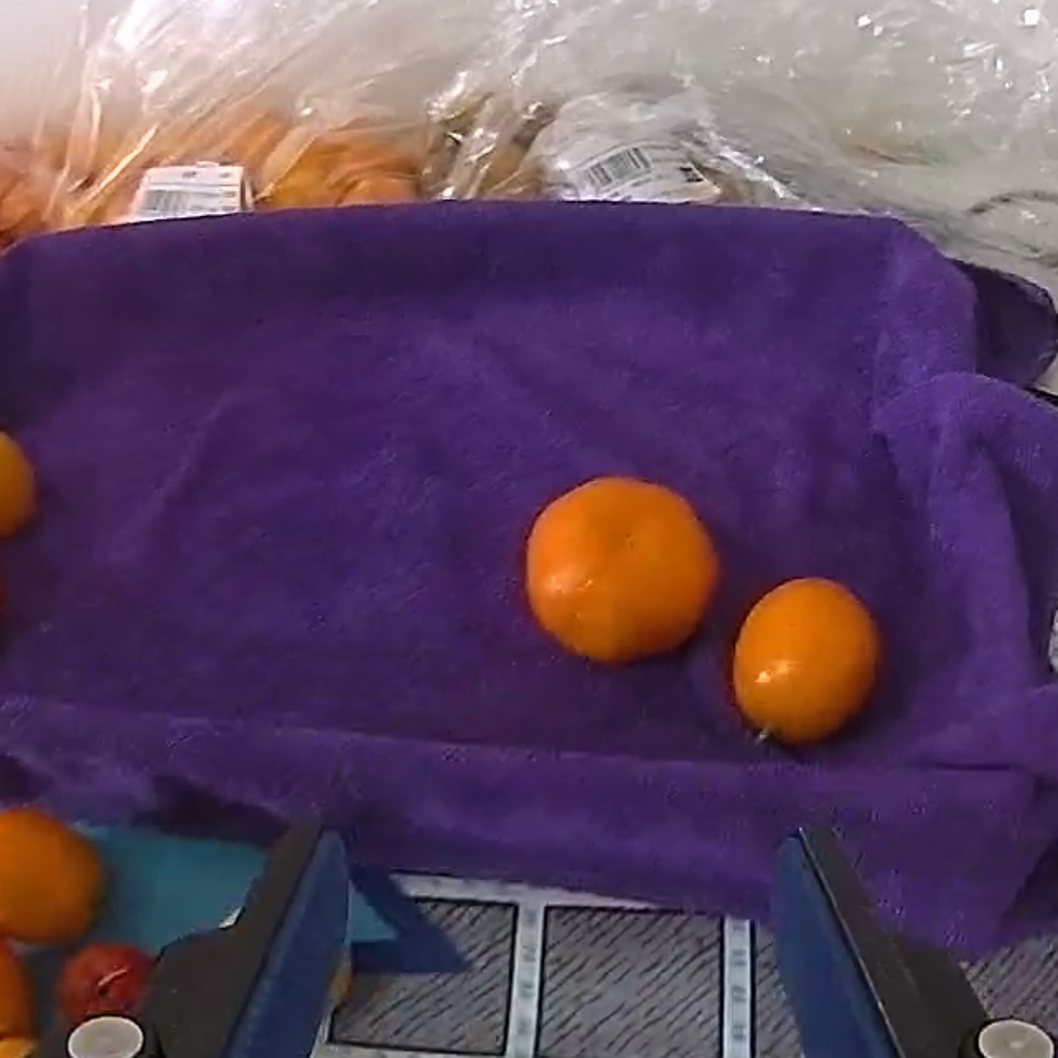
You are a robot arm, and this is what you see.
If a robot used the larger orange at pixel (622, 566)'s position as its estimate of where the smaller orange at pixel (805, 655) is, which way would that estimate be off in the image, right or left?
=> left
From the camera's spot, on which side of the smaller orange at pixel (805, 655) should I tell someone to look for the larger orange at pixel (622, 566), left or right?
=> left
